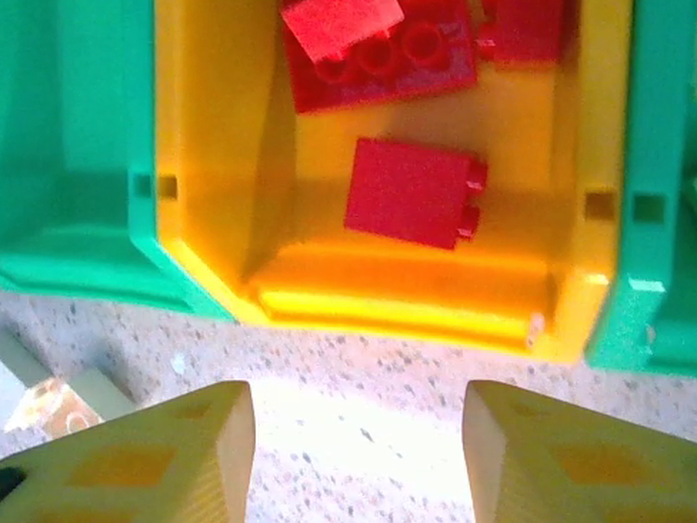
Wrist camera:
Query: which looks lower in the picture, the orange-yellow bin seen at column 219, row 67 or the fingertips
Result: the fingertips
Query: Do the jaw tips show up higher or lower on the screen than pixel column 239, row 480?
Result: higher
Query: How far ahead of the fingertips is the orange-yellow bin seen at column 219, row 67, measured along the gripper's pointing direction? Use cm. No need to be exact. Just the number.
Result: 10
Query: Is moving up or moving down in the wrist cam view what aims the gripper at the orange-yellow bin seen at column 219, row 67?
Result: up
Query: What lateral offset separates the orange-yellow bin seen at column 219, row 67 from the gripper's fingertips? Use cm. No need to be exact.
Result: 4 to the left
